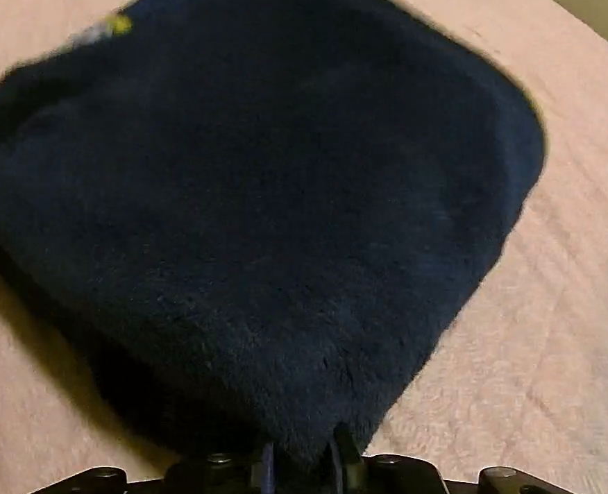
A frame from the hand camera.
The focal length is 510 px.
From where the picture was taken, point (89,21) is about 14.2 inches away.
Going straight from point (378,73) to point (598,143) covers 15.7 inches.
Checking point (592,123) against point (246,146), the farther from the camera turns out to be point (592,123).
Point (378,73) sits 9.2 inches from the camera.
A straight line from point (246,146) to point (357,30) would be 3.9 inches long.
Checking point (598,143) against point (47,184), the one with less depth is point (47,184).
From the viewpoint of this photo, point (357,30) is 9.7 inches away.
